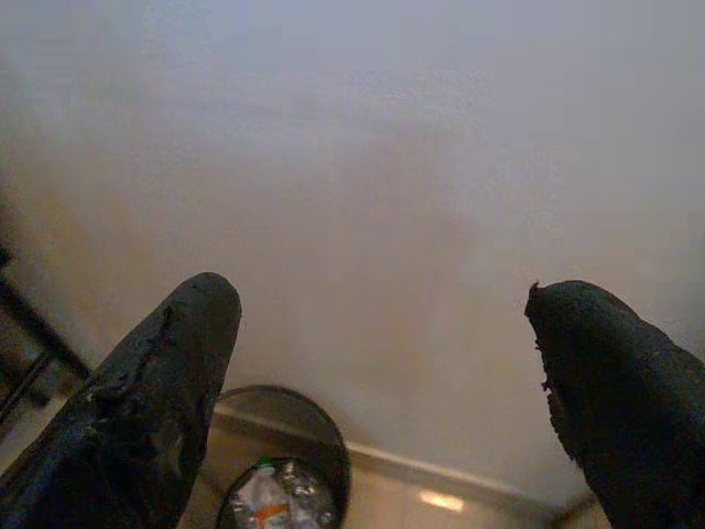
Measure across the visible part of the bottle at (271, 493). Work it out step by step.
Actual size: about 4.6 cm
Opposite edges: (254, 496), (283, 492)
Size in the image = sqrt((283 - 254)^2 + (496 - 492)^2) = 29 px
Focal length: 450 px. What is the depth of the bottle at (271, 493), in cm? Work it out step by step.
Depth = focal length * actual size / size in the image = 450 * 4.6 / 29 = 71.4 cm
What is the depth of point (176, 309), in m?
0.077
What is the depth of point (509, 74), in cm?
24.3
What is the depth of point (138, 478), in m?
0.061
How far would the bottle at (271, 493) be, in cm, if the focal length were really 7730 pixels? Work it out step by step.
Depth = focal length * actual size / size in the image = 7730 * 4.6 / 29 = 1226.1 cm
